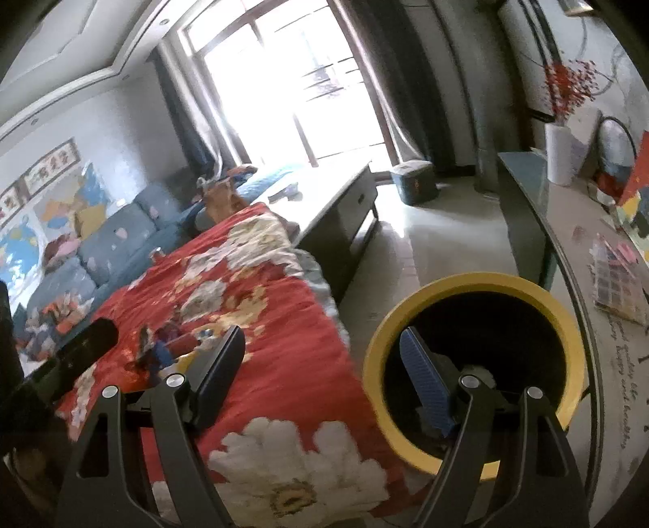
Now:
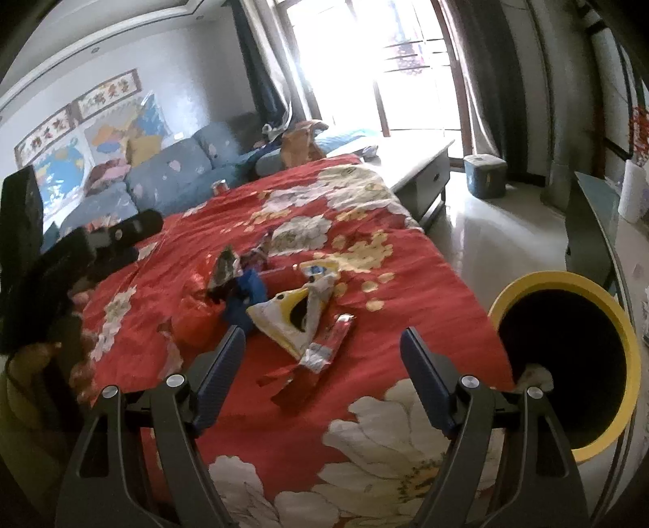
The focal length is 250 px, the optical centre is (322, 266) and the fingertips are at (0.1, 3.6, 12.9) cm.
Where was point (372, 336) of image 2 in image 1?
[242, 383]
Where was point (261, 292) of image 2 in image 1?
[168, 358]
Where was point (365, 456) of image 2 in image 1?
[237, 478]
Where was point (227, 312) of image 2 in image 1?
[150, 376]
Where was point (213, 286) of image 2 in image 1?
[138, 358]
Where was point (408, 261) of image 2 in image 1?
[278, 311]
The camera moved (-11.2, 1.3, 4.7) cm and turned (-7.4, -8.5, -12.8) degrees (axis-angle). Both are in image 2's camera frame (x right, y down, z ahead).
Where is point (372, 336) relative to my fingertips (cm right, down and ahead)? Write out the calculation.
Match in image 1: (242, 383)
Lens distortion: too large to triangulate
Depth ~ 20.6 cm
Right of the camera ~ 4.3 cm
Down from the camera ~ 6.0 cm
Offset = (right, down, depth) - fingertips = (4.3, 6.0, 20.6) - (0.1, 3.6, 12.9) = (4.2, 2.4, 7.7) cm
Between the fingers? no
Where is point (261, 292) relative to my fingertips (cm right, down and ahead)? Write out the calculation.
Match in image 1: (168, 358)
Lens distortion: too large to triangulate
Depth ~ 24.9 cm
Right of the camera ~ -6.3 cm
Down from the camera ~ 2.6 cm
Offset = (right, down, depth) - fingertips = (-6.3, 2.6, 24.9) - (0.1, 3.6, 12.9) = (-6.4, -1.0, 12.0) cm
Between the fingers? no
